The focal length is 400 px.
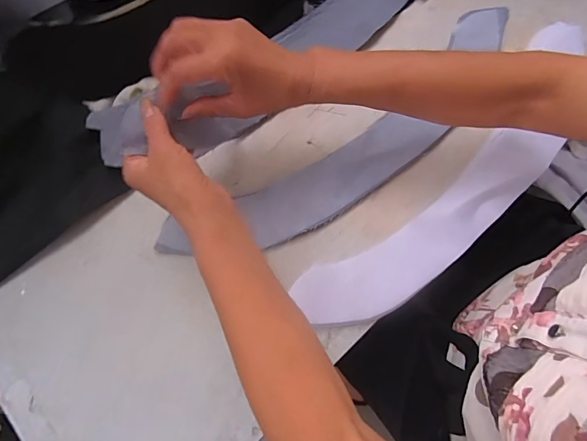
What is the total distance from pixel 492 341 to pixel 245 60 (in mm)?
305

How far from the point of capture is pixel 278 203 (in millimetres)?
428

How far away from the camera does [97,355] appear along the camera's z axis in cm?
42.1

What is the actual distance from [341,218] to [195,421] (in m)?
0.235

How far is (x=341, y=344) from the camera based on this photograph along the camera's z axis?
403 mm

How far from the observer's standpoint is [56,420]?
414 millimetres

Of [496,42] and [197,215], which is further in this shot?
[496,42]

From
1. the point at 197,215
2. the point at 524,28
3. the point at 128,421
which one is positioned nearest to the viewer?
the point at 197,215

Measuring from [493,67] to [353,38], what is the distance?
0.198 metres

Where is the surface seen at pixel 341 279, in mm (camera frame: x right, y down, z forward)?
(49, 57, 405)

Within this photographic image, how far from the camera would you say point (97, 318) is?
16.87 inches

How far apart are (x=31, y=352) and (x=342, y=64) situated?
0.405m

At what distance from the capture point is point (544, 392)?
0.240 m

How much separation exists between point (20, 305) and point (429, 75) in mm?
451

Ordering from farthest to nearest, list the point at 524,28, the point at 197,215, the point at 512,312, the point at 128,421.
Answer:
1. the point at 524,28
2. the point at 128,421
3. the point at 512,312
4. the point at 197,215

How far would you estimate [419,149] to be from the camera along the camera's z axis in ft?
1.394

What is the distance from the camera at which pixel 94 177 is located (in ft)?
1.483

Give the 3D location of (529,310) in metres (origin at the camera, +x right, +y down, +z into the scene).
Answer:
(0.194, 0.073, 0.326)

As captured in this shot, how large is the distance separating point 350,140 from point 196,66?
7.97 inches

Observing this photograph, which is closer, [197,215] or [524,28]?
[197,215]

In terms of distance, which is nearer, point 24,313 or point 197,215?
point 197,215

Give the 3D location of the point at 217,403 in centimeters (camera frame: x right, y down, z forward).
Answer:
(-6.9, 16.8, 40.3)

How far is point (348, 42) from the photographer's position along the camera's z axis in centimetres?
46.0
